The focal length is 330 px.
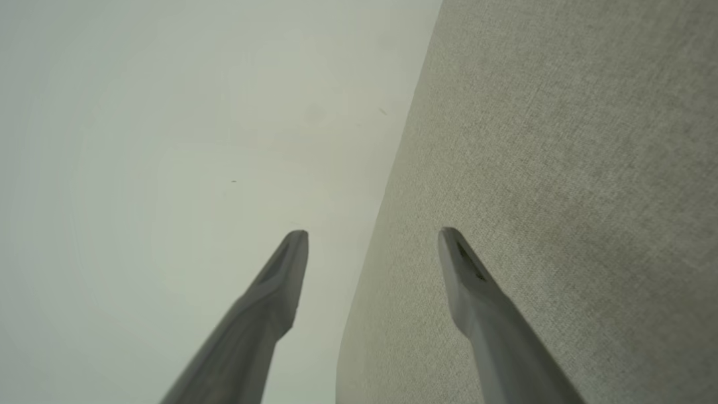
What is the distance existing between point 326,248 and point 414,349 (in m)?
0.51

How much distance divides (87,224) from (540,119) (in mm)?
832

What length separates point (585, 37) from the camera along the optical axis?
0.14m

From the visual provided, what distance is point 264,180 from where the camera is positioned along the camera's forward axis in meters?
0.65

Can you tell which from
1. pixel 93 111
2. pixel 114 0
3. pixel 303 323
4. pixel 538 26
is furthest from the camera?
pixel 303 323

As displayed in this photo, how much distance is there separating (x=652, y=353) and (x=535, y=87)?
13.2 centimetres

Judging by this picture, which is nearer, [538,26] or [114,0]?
[538,26]

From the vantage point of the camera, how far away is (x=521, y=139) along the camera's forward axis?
170 millimetres

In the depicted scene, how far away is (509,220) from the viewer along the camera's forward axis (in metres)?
0.17

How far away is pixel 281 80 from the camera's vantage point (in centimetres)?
56.0

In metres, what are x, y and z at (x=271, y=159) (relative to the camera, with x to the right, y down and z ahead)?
(-0.161, -0.079, 0.631)

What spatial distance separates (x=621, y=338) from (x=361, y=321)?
0.37m

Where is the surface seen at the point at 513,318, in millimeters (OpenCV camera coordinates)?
(35, 27, 69)

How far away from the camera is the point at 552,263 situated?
5.53 inches

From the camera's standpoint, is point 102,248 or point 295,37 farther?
point 102,248

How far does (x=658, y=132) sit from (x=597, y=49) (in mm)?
49

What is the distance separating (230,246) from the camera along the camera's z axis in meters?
0.73

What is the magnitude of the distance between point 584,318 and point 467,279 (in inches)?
3.17

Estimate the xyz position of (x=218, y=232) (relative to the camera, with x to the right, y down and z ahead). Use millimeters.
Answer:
(-296, 65, 709)

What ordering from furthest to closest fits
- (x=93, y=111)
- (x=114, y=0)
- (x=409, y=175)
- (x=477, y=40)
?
(x=93, y=111)
(x=114, y=0)
(x=409, y=175)
(x=477, y=40)

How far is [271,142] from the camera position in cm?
61.5

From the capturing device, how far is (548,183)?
0.486 feet
